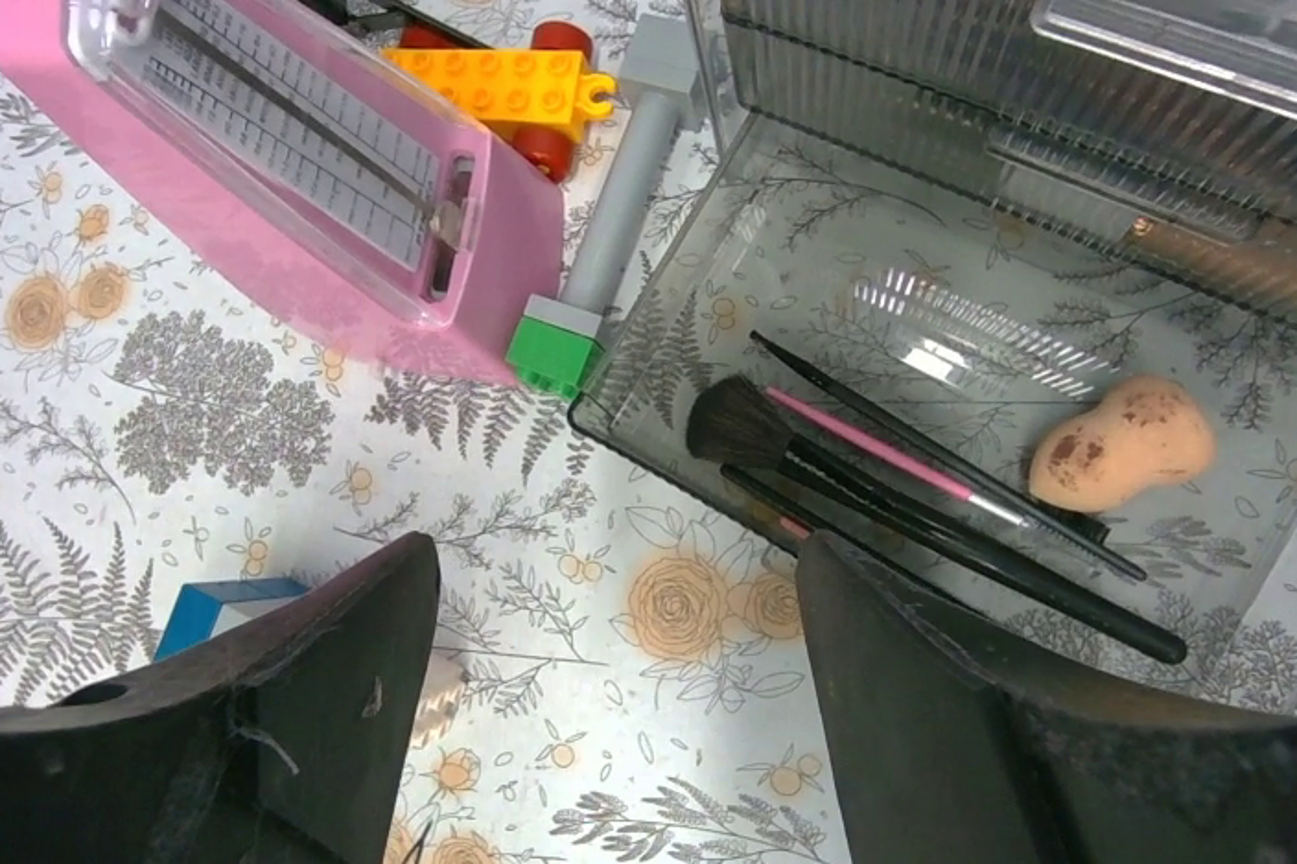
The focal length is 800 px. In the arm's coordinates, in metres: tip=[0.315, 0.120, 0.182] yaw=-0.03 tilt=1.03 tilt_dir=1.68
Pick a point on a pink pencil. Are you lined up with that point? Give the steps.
Pink pencil: at (898, 459)
Where the gripper would land if it went straight down: (724, 557)
Offset right in the picture ≈ 0.067 m
Offset up in the picture ≈ 0.036 m
Picture right, in the arm's axes = (cos(yaw), sin(yaw)) = (cos(-0.03), sin(-0.03)) = (1.000, -0.030)
Picture up, in the arm's axes = (-sin(yaw), cos(yaw)) = (0.030, 1.000)
Move = offset right · picture right + offset up · picture up = 0.067 · (1.000, -0.030) + 0.036 · (0.030, 1.000) = (0.068, 0.034) m
New position = tip + move = (0.315, 0.120) + (0.068, 0.034) = (0.383, 0.154) m
Length of the move = √(0.068² + 0.034²) = 0.076 m
Lined up (within 0.02 m)? 0.076 ≥ 0.02, so no
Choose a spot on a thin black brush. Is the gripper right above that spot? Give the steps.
Thin black brush: at (806, 369)
Where the gripper would land if it went straight down: (724, 557)
Offset right in the picture ≈ 0.034 m
Offset up in the picture ≈ 0.073 m
Picture right, in the arm's axes = (cos(yaw), sin(yaw)) = (cos(-0.03), sin(-0.03)) = (1.000, -0.030)
Picture up, in the arm's axes = (-sin(yaw), cos(yaw)) = (0.030, 1.000)
Move = offset right · picture right + offset up · picture up = 0.034 · (1.000, -0.030) + 0.073 · (0.030, 1.000) = (0.036, 0.072) m
New position = tip + move = (0.315, 0.120) + (0.036, 0.072) = (0.351, 0.192) m
Length of the move = √(0.036² + 0.072²) = 0.080 m
Lined up (within 0.02 m)? 0.080 ≥ 0.02, so no
